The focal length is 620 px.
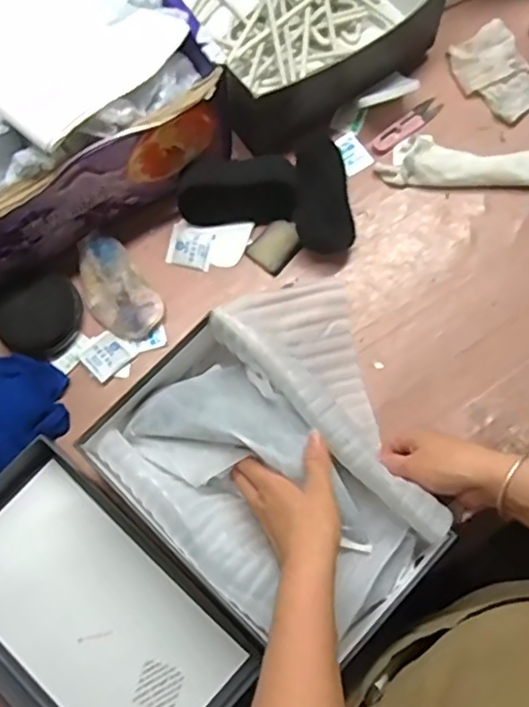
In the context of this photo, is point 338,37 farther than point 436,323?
Yes

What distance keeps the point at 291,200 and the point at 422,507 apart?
1.137 ft

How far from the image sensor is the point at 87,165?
1.904ft

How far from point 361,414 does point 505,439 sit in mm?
144

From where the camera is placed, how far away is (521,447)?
0.62 metres

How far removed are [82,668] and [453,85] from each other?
0.75 meters

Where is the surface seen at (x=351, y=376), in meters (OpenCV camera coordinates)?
(0.089, 0.025, 0.640)

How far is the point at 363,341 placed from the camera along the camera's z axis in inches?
26.34

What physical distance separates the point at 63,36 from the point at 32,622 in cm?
55.5

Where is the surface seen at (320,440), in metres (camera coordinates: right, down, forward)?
(0.048, 0.075, 0.531)

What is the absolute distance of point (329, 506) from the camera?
497 millimetres

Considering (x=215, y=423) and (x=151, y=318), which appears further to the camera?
(x=151, y=318)

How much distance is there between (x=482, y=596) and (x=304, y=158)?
0.52 m

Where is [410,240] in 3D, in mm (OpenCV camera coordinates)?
(160, -123, 694)

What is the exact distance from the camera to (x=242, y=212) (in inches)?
27.41

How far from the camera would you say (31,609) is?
0.58m

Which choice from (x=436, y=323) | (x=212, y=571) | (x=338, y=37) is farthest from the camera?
(x=338, y=37)

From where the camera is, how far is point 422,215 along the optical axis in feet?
2.34

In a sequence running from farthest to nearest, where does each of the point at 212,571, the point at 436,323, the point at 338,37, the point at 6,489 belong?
the point at 338,37
the point at 436,323
the point at 6,489
the point at 212,571

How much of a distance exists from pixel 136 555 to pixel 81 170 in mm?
369

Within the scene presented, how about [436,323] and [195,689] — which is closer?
[195,689]

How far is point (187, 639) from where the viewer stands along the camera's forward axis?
1.880ft

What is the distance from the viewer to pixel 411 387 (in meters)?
0.64
